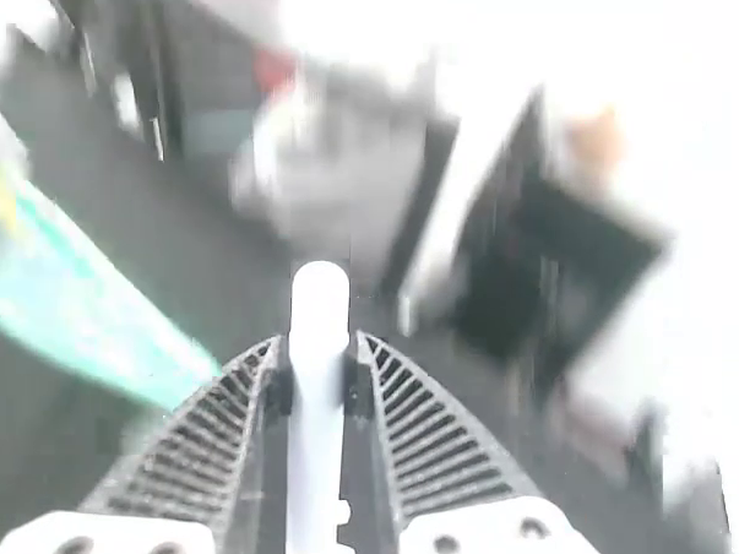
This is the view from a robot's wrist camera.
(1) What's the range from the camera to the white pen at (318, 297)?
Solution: 5 in
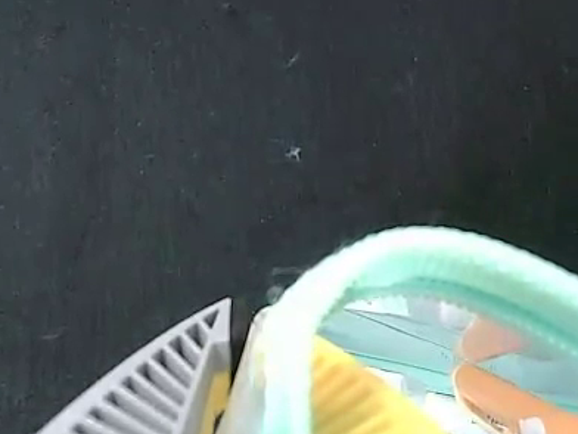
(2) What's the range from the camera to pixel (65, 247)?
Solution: 7 in
